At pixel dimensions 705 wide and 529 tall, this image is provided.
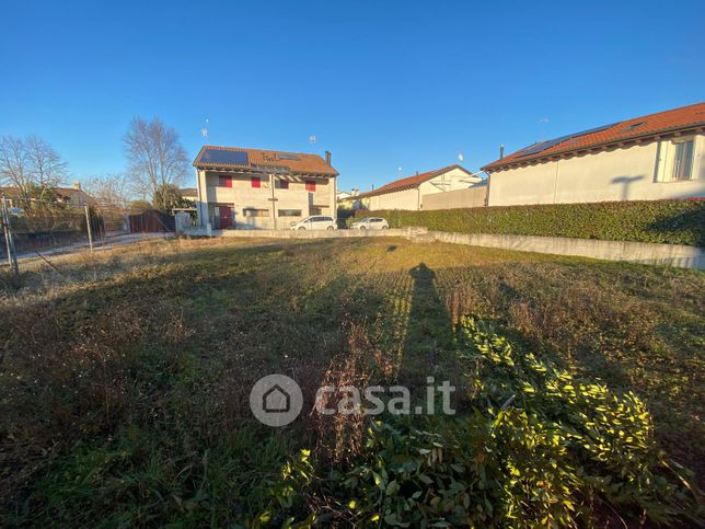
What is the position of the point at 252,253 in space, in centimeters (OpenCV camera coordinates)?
(-396, -43, 1120)

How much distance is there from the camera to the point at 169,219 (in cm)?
2578

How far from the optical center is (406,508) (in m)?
1.37

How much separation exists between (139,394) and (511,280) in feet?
23.7

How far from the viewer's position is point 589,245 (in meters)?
10.2

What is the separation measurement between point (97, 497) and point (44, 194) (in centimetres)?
2870

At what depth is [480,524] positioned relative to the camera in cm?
130

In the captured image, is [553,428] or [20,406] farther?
[20,406]

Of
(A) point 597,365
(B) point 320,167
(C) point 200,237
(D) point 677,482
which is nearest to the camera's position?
(D) point 677,482

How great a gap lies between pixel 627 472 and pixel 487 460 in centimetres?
78

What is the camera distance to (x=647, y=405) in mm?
2547

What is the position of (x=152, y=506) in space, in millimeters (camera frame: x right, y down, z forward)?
(-1146, 1387, 1624)

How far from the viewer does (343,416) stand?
6.48 feet

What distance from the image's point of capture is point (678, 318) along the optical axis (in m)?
4.46

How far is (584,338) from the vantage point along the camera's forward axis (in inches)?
153

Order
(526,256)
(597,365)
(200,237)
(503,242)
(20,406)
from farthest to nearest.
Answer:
(200,237)
(503,242)
(526,256)
(597,365)
(20,406)

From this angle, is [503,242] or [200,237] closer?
[503,242]

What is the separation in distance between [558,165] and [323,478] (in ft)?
57.7

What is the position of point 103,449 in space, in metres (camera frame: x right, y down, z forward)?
(-1.71, 1.27, 1.95)

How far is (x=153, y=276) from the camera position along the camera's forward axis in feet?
21.4

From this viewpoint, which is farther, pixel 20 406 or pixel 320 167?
pixel 320 167

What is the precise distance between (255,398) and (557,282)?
710 cm

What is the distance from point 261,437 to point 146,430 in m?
0.87
